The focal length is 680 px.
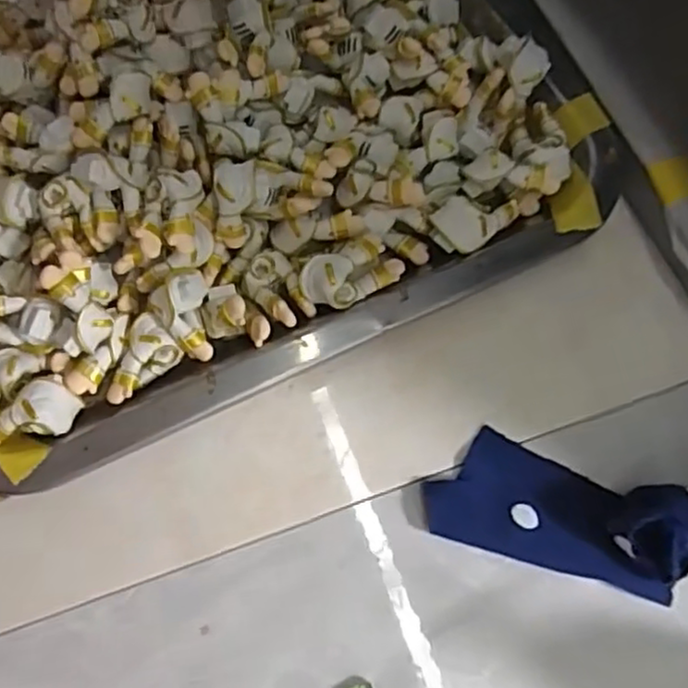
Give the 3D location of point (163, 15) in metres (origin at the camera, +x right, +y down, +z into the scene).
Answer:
(-0.064, -0.116, 0.224)

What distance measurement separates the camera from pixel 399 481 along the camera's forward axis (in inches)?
9.01

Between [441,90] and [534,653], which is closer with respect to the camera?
[534,653]

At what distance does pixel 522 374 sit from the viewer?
0.794 ft

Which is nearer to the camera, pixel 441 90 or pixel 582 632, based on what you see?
pixel 582 632

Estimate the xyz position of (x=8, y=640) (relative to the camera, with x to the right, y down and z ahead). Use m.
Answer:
(-0.104, 0.090, 0.203)

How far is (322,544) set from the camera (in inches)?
8.68

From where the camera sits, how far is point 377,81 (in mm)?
257

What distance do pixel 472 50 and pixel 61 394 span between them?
0.194 m

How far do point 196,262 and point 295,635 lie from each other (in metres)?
0.120

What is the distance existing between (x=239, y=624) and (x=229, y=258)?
119 millimetres

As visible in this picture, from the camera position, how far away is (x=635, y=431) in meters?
0.238

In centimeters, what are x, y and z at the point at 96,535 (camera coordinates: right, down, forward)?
(-8.0, 6.0, 21.2)

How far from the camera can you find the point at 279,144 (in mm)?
234

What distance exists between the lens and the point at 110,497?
0.215 metres

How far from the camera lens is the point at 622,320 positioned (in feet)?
0.822

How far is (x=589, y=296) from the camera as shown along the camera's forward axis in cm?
25.1

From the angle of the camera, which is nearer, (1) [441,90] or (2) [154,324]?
(2) [154,324]

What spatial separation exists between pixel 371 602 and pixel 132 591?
73 millimetres

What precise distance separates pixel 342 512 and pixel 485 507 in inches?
1.73

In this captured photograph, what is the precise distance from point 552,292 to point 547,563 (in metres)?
0.090
